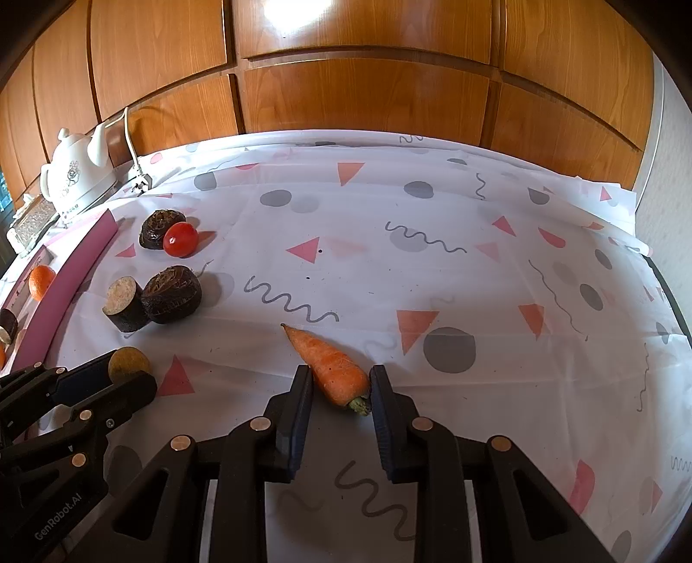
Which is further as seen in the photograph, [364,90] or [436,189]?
[364,90]

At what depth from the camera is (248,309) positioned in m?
0.151

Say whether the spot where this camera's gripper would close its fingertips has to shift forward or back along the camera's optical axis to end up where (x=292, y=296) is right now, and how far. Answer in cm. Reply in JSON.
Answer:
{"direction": "forward", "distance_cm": 2.8}

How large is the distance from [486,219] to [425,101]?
0.711 ft

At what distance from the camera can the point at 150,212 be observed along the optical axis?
234 mm

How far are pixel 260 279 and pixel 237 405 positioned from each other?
8.4 cm

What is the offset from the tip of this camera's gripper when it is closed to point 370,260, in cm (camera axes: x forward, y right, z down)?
(4.8, 1.9, -6.5)

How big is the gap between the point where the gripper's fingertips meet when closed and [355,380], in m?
0.025

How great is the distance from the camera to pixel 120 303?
0.125 m

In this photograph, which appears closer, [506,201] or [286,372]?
[286,372]

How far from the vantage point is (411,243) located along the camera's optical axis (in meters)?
0.189

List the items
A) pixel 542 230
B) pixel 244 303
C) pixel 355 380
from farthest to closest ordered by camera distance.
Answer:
pixel 542 230
pixel 244 303
pixel 355 380

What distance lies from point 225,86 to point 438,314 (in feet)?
1.439

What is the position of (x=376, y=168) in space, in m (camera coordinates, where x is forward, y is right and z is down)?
(0.227, 0.035, -0.126)

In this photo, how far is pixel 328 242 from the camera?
19.1 cm

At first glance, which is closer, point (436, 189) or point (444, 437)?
point (444, 437)

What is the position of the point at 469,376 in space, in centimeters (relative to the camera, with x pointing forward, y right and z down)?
(11.8, 6.5, 3.7)

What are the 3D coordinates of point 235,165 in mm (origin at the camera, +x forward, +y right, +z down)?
(297, -135, -180)

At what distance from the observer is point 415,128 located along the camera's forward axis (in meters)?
0.314

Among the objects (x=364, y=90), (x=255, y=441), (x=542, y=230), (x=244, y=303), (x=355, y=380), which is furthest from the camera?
(x=364, y=90)

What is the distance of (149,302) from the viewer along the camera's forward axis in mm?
129

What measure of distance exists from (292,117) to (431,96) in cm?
20.7

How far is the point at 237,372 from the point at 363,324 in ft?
0.231

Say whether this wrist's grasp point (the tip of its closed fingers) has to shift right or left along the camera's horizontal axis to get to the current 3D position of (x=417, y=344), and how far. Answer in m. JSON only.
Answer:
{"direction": "right", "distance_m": 0.039}

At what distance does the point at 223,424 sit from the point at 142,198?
296mm

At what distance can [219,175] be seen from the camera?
0.244 metres

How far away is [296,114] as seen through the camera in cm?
32.2
